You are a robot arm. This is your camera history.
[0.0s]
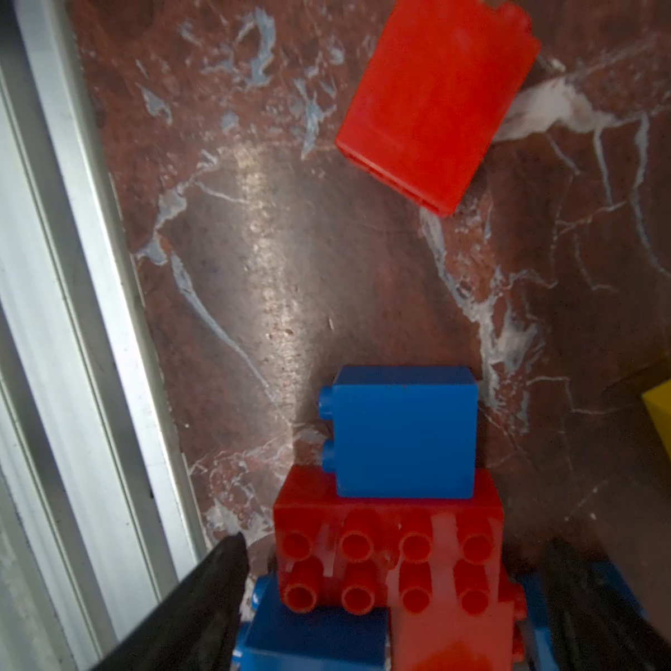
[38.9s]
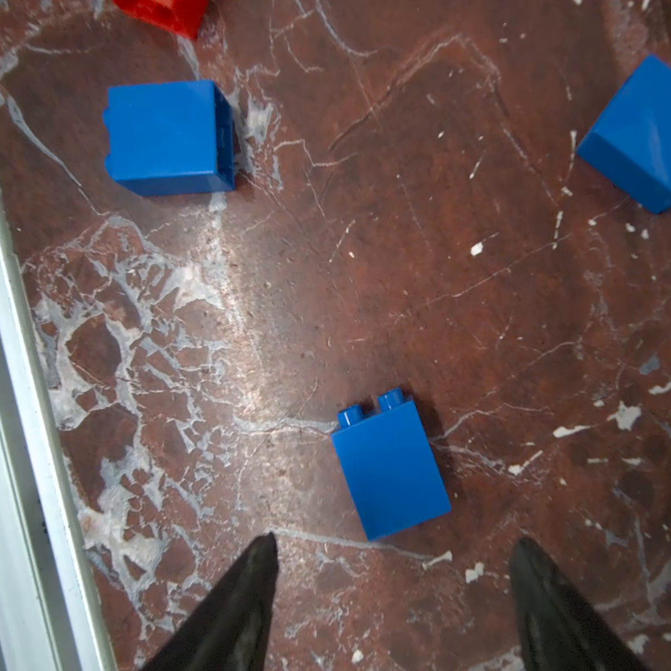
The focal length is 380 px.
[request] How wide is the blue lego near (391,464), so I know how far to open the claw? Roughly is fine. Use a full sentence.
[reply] The breadth of the blue lego near (391,464) is about 3 cm.
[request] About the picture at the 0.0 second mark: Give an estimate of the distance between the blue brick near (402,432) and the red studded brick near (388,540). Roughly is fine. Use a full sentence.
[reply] The real-world distance between the blue brick near (402,432) and the red studded brick near (388,540) is approximately 3 cm.
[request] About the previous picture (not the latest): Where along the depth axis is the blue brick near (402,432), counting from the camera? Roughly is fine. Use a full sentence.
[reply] Looking through the camera, the blue brick near (402,432) is about 10 cm away.
